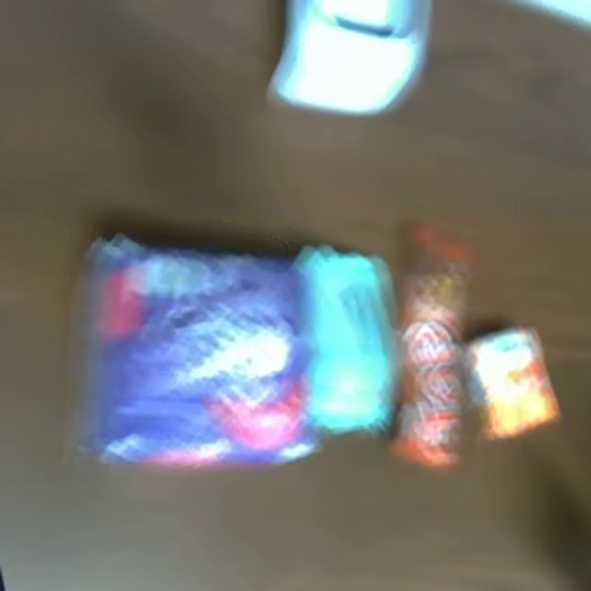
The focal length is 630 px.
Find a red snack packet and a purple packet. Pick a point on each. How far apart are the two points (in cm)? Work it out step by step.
Red snack packet: at (433, 309), depth ≈ 49.8 cm
Purple packet: at (201, 356), depth ≈ 35.8 cm
Offset in the image plane ≈ 16.6 cm
Depth offset = 49.8 − 35.8 = 14.0 cm
Distance = √(offset in the image plane² + depth offset²) = √(16.6² + 14.0²) = 21.7 cm
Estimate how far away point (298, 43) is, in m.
0.421
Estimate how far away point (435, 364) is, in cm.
48.8
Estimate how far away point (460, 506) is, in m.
0.481
